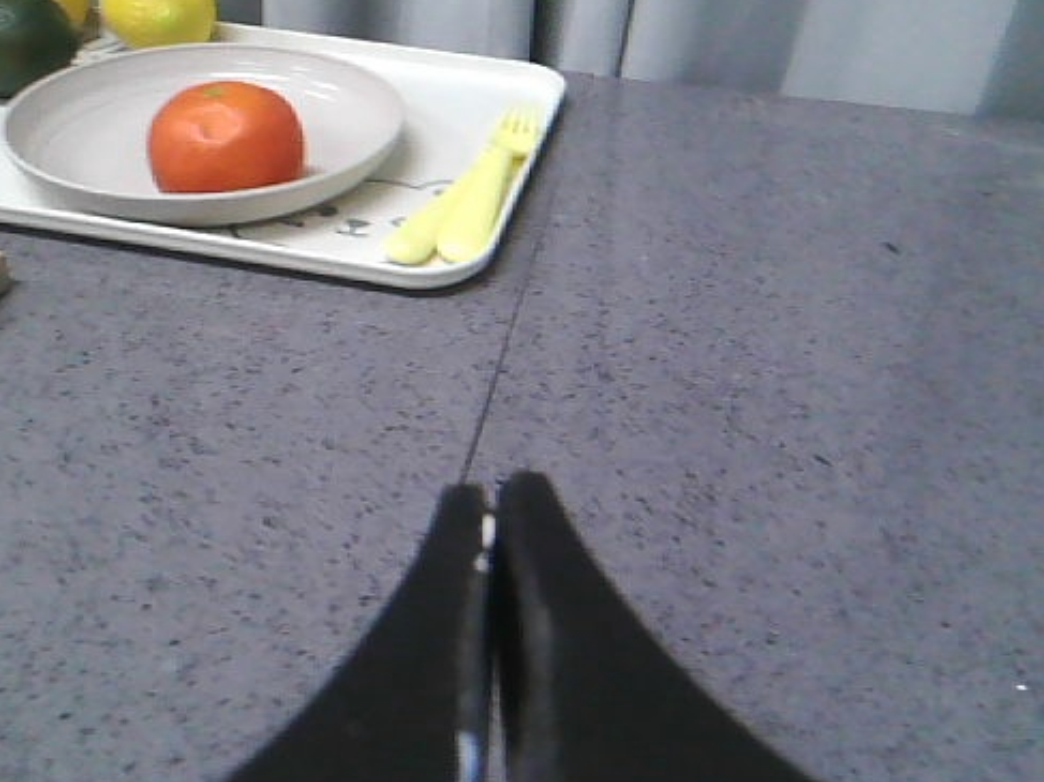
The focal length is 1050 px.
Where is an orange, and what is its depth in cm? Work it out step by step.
Position in the image: (226, 136)
Opposite edges: (149, 143), (301, 128)
Apparent size = √((301 − 149)² + (143 − 128)²) = 153 px
Physical size ≈ 6.7 cm
Distance from the camera = focal length × physical size / apparent size = 1050 × 6.7 / 153 = 46.0 cm
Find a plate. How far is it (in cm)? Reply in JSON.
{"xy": [78, 123], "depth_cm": 57.6}
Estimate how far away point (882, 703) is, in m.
0.292
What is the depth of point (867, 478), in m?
0.371
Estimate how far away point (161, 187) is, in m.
0.478
